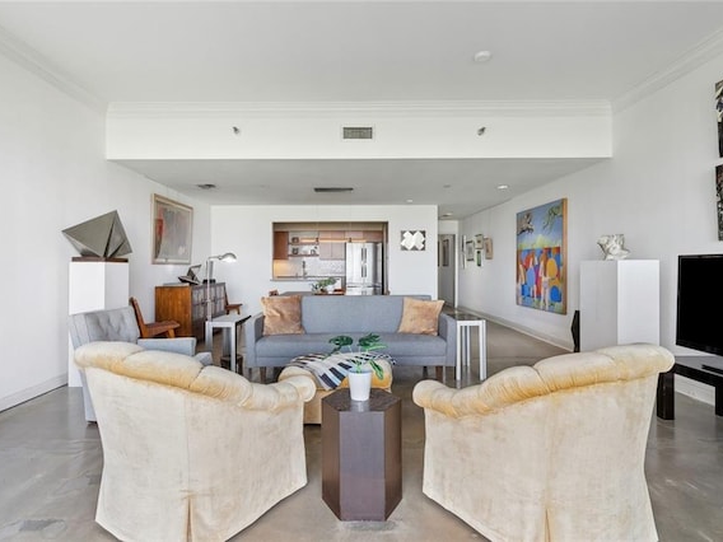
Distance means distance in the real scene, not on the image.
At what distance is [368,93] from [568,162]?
2.65m

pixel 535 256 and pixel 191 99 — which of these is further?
pixel 535 256

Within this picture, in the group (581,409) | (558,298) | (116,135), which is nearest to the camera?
(581,409)

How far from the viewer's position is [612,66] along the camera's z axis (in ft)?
12.0

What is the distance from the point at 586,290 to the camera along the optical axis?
4.25 m

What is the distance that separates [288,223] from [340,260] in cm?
140

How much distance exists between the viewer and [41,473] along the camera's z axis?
219 centimetres

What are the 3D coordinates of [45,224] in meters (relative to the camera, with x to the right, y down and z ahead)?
(-3.00, -0.44, 3.56)

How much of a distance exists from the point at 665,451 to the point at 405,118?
153 inches

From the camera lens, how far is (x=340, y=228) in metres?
8.29

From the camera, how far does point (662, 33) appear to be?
3.15 m

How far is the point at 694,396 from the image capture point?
360 centimetres

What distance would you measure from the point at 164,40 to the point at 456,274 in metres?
8.96

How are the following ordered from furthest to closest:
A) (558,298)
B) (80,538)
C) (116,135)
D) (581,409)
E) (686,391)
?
(558,298) > (116,135) > (686,391) > (80,538) > (581,409)

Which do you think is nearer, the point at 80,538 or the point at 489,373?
the point at 80,538

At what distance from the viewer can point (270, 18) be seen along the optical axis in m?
2.85

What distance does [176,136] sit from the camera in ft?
14.8

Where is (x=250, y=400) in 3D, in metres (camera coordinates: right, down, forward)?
(-0.47, 0.54, 1.61)

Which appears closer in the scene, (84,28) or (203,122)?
(84,28)

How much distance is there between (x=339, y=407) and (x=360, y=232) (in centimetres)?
685

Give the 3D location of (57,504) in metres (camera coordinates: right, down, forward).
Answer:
(-1.54, 1.18, 1.90)

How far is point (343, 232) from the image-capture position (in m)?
8.44

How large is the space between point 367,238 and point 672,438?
637 cm
